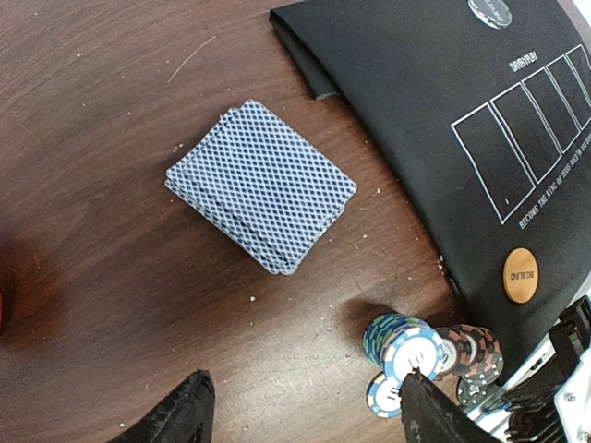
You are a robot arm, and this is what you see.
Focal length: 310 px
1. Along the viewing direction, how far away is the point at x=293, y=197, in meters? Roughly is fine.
I'd estimate 0.18 m.
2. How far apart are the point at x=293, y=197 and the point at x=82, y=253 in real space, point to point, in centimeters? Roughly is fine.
Approximately 15 cm.
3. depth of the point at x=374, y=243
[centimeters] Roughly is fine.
Approximately 21 cm.
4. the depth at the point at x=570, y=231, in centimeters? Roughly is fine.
Its depth is about 25 cm.
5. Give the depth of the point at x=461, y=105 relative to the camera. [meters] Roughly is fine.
Around 0.24 m.
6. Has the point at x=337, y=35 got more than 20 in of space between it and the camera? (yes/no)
No.
